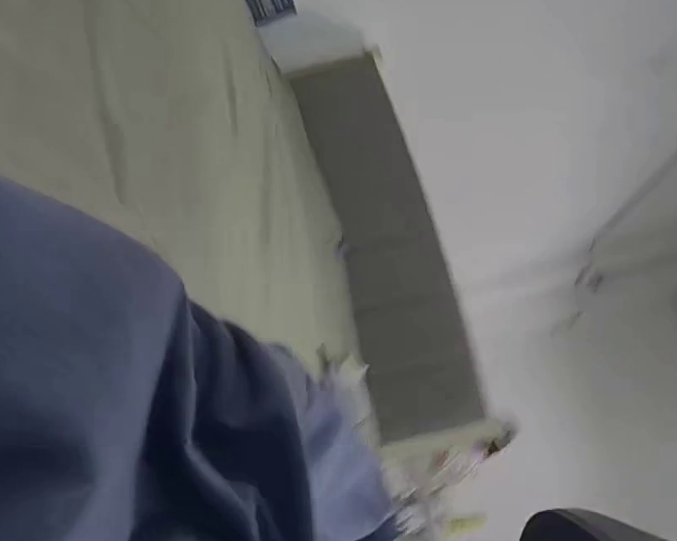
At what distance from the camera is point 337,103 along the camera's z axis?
50.53 inches

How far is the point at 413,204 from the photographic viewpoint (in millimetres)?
1235

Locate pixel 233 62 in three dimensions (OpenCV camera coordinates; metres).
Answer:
(-0.155, -0.327, 0.683)

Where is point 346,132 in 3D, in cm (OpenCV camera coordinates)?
(2.9, -37.5, 126.5)

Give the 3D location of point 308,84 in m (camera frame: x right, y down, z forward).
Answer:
(-0.074, -0.528, 1.288)

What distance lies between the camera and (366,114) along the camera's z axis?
128.7 cm

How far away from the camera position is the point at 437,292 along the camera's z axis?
1.169 m

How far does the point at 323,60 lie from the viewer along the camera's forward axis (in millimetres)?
1333

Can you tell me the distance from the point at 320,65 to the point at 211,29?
791 millimetres

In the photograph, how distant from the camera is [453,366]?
1103mm

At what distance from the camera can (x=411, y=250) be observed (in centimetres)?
119.8

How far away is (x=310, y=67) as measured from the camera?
1307 millimetres

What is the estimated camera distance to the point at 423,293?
3.821 feet
